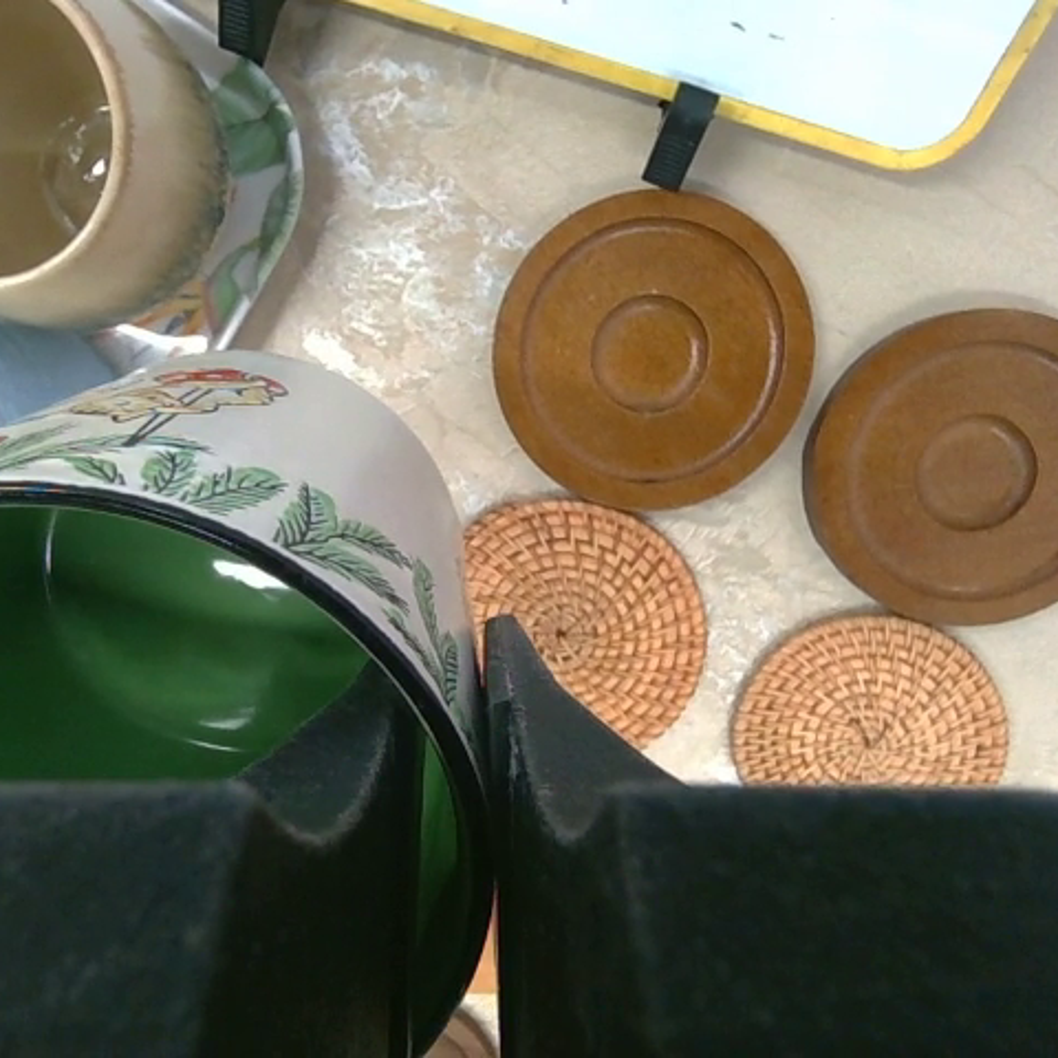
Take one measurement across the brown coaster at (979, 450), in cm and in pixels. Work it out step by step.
True span ≈ 10.7 cm
Edge pixels: (976, 311), (976, 622)
Span in pixels = 622 − 311 = 311 px
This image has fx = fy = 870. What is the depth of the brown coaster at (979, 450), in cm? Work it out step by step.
Depth = focal length × true span ÷ span in pixels = 870 × 10.7 ÷ 311 = 29.9 cm
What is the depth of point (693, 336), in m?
0.300
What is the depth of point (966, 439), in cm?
29.6
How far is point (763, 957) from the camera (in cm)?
3.1
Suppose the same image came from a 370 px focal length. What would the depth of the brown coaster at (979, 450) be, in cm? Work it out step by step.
Depth = focal length × true span ÷ span in pixels = 370 × 10.7 ÷ 311 = 12.7 cm
